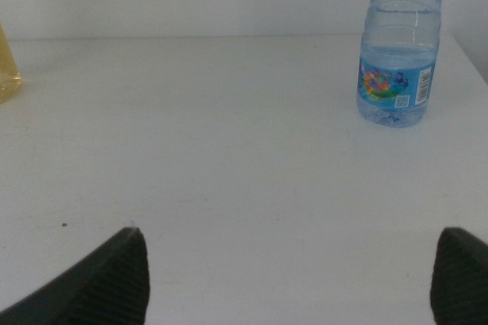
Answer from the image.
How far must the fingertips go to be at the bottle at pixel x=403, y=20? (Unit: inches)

roughly 12.3 inches

